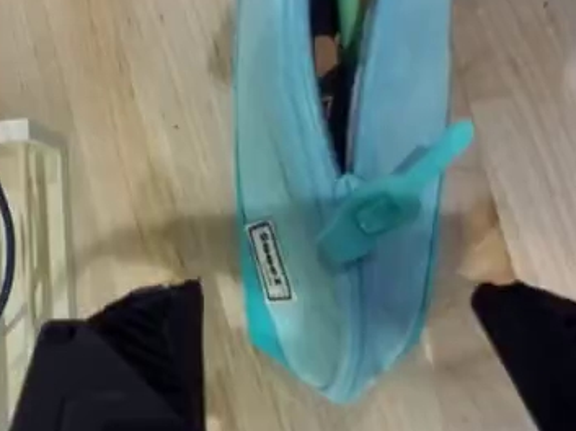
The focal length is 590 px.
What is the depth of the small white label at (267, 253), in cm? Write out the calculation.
Actual span: about 3.2 cm
Opposite edges: (259, 223), (280, 300)
Apparent span = sqrt((280 - 259)^2 + (300 - 223)^2) = 80 px
Depth = focal length * actual span / apparent span = 590 * 3.2 / 80 = 23.6 cm
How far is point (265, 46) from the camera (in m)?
0.192
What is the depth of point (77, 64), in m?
0.302
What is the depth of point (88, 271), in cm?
30.0
